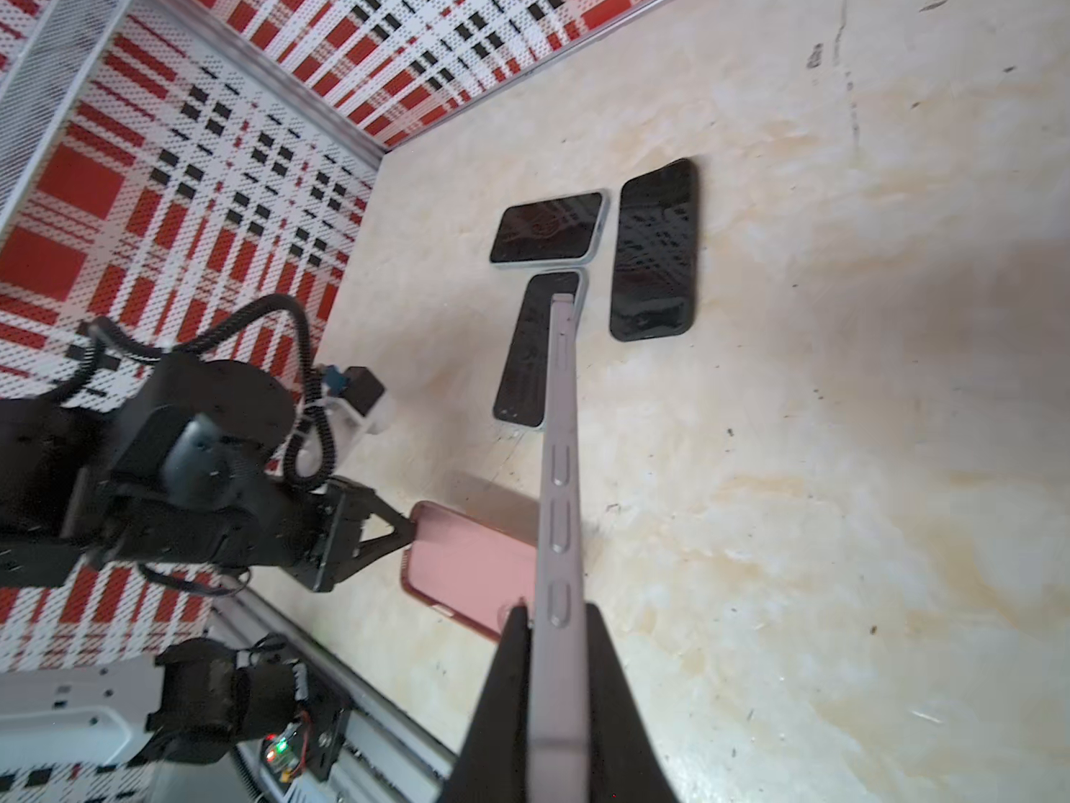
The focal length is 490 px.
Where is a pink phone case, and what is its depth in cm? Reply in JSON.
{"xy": [465, 567], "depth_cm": 39.5}
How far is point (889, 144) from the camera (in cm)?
32.7
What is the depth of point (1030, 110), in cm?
28.3
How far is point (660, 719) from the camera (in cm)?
30.1
